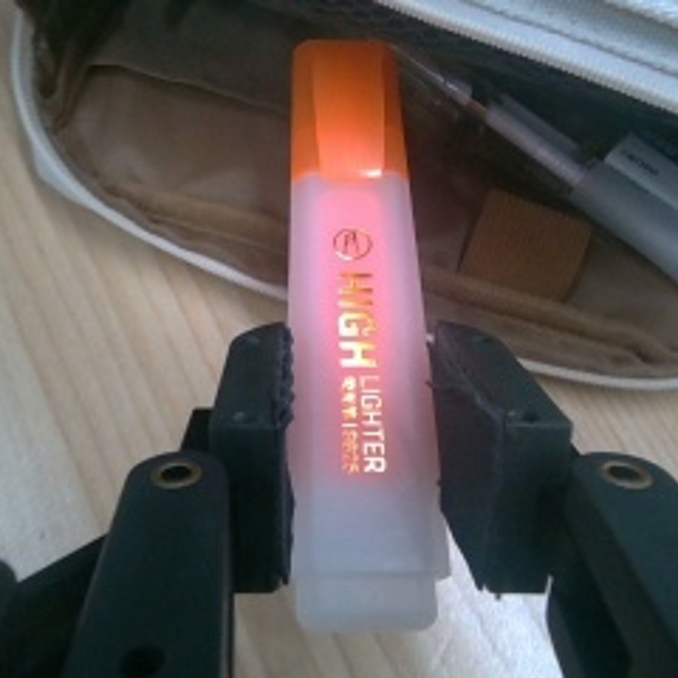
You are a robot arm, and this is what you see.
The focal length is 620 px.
- required jaw opening for the highlighter at (368, 529) (cm): 2.0
- distance camera to the highlighter at (368, 529) (cm): 8.1
